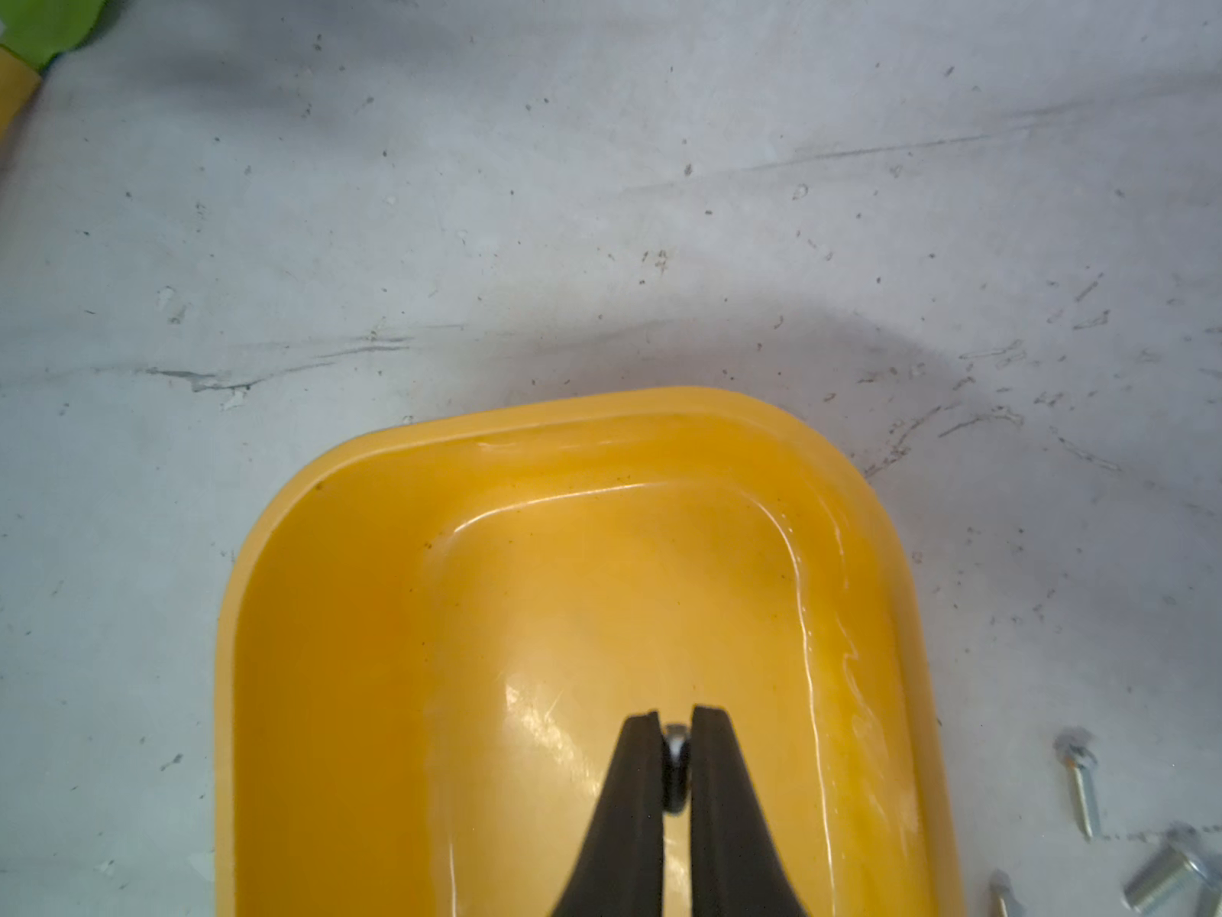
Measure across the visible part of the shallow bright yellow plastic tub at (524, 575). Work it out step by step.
Real span ≈ 16.4 cm
Edges: (218, 652), (922, 652)
Span in pixels = 922 − 218 = 704 px
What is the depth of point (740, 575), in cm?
17.4
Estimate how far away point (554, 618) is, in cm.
18.0
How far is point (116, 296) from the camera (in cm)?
21.7
